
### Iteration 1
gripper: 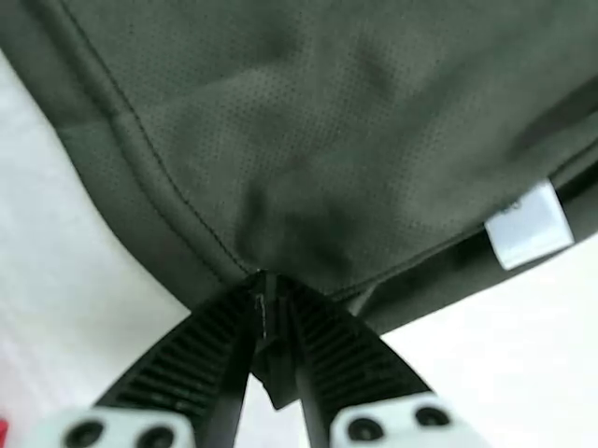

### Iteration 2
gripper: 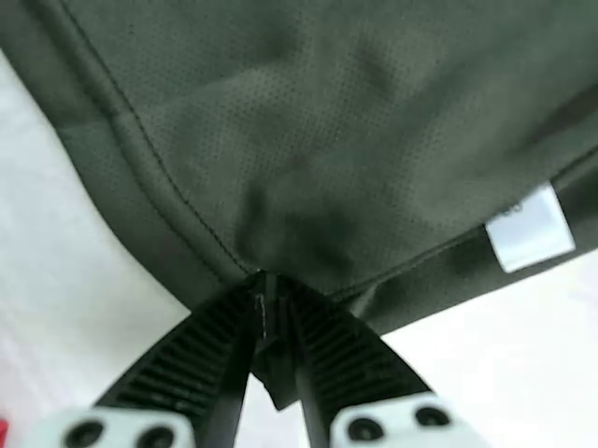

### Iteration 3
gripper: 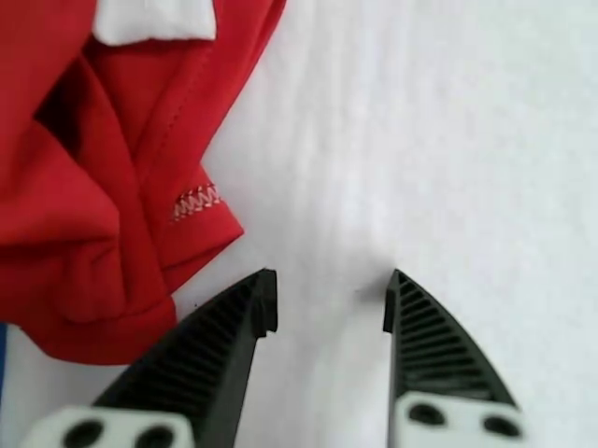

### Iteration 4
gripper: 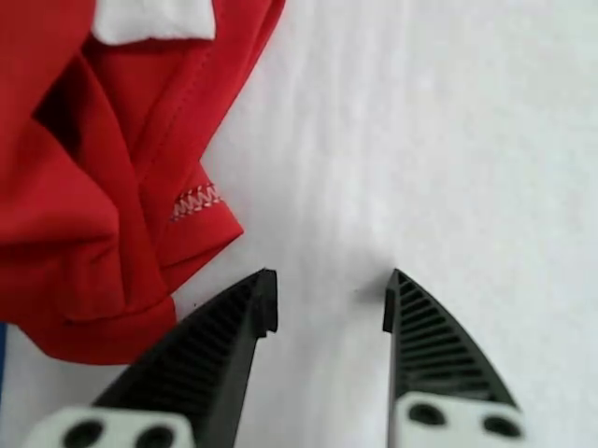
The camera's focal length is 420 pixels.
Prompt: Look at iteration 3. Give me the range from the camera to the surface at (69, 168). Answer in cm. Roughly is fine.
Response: roughly 10 cm

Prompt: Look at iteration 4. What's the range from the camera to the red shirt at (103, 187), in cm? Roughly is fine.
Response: roughly 11 cm

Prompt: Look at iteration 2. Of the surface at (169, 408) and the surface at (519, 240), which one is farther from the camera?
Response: the surface at (519, 240)

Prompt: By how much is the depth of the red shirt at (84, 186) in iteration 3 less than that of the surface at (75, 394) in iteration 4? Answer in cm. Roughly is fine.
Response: 5 cm

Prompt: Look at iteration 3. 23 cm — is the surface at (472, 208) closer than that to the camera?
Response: yep

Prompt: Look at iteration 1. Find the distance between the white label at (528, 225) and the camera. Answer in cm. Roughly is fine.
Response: roughly 11 cm

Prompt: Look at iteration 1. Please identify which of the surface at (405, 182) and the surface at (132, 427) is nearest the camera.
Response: the surface at (132, 427)

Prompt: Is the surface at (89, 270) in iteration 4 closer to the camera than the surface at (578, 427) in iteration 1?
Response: yep

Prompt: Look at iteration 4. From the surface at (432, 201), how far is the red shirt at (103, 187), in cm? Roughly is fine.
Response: roughly 9 cm

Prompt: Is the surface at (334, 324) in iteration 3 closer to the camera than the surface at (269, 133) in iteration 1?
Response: nope

